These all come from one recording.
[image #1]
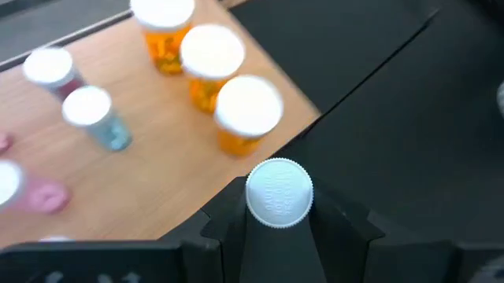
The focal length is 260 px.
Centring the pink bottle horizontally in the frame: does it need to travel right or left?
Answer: right
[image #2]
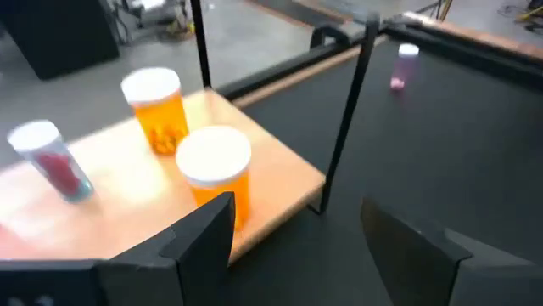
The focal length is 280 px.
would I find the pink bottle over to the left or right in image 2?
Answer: right
